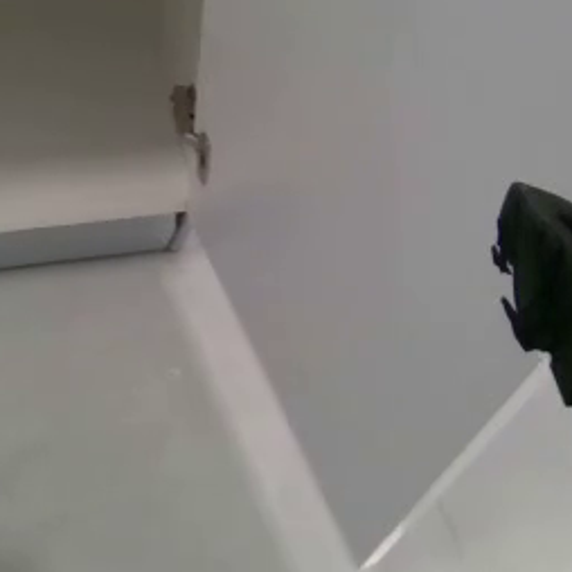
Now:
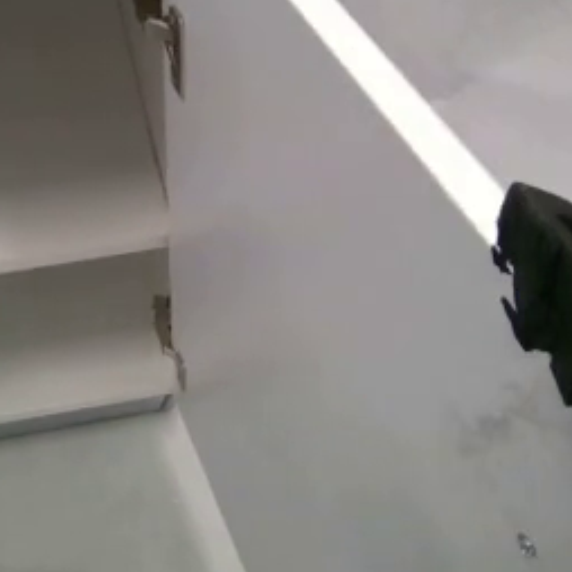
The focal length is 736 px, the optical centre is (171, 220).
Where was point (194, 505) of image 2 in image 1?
[206, 341]
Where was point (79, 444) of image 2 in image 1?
[80, 280]
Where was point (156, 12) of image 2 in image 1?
out of view
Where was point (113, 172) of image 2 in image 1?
out of view
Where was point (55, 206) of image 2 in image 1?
out of view
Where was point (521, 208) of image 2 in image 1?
on the gripper
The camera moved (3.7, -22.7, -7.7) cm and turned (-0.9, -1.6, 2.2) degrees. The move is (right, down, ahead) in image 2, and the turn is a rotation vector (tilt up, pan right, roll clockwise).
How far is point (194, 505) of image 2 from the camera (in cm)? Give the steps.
Same point in image 1: (206, 341)
Lens distortion: small
Corrected for the turn = (206, 341) rotated by (0.9, 1.6, -2.2) degrees = (231, 328)
Disparity in y = 328 − 505 = -177 px
Pixels from centre = 328 − 220 = 108 px
Depth = (focal length × move down − pixels from centre × move ahead) / disparity = (736 × (-22.7) − 108 × (-7.7)) / (-177) = (-16707.2 − (-831.6)) / (-177) = -15875.6 / (-177) = 89.7 cm
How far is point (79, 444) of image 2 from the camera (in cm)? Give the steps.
Same point in image 1: (80, 280)
Lens distortion: small
Corrected for the turn = (80, 280) rotated by (0.9, 1.6, -2.2) degrees = (103, 271)
Disparity in y = 271 − 444 = -173 px
Pixels from centre = 271 − 220 = 51 px
Depth = (focal length × move down − pixels from centre × move ahead) / disparity = (736 × (-22.7) − 51 × (-7.7)) / (-173) = (-16707.2 − (-392.7)) / (-173) = -16314.5 / (-173) = 94.3 cm
